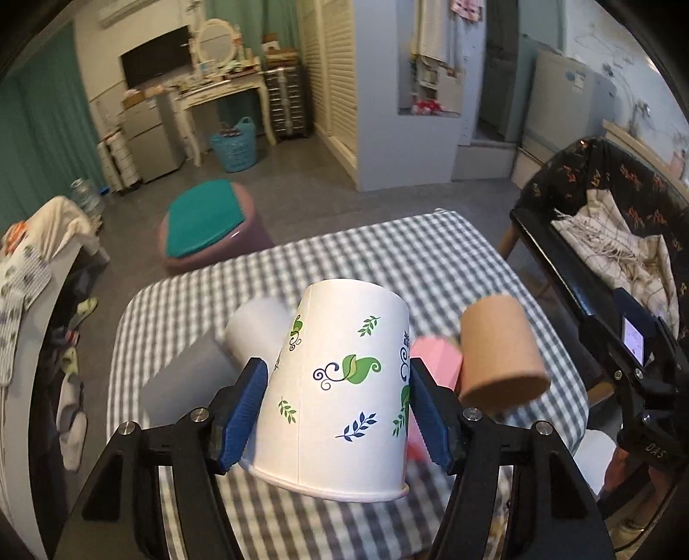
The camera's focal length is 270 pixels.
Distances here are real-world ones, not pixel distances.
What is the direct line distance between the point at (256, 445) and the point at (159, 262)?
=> 145.1 cm.
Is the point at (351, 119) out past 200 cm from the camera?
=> No.
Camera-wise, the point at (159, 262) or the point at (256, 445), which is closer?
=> The point at (256, 445).
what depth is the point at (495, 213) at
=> 126.0 cm.
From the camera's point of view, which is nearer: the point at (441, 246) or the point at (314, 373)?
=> The point at (314, 373).
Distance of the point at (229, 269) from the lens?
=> 35.6 cm.
